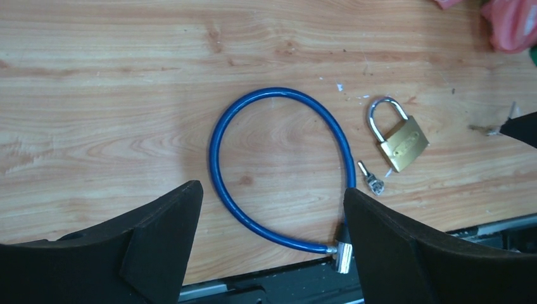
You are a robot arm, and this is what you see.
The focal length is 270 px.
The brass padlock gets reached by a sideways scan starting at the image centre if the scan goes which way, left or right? right
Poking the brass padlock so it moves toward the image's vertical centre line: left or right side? right
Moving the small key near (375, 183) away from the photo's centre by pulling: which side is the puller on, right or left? right
